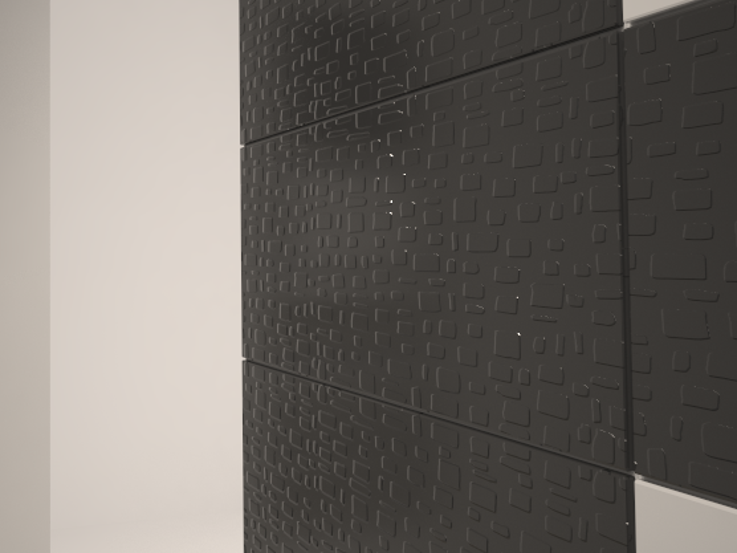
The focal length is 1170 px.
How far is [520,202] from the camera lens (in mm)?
853

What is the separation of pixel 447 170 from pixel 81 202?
4.82 metres

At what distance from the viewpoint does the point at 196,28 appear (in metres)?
5.75

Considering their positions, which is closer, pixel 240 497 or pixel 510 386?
pixel 510 386

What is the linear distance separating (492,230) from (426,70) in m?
0.18

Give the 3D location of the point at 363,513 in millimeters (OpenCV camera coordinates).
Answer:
(-4, 229, 1162)

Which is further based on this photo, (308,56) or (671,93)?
(308,56)

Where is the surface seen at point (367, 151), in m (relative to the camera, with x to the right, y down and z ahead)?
(0.00, -0.12, 1.13)

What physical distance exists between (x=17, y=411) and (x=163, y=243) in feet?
10.4

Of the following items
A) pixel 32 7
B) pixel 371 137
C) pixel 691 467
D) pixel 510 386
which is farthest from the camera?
pixel 32 7

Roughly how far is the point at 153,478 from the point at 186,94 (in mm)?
1852

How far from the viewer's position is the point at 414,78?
102cm

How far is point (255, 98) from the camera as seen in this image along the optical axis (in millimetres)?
1487

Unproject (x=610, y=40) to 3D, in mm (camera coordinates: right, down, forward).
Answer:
(154, -150, 737)

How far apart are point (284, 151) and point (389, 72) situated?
12.8 inches

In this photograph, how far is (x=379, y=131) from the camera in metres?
1.10

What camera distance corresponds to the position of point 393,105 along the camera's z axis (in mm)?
1070

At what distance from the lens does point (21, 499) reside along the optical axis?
2599mm

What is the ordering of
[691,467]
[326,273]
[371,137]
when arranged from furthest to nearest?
[326,273] > [371,137] > [691,467]

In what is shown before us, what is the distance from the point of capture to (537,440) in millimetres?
841

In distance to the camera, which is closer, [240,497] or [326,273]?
[326,273]

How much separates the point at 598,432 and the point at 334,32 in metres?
0.60

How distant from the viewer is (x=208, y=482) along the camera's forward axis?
5826 millimetres
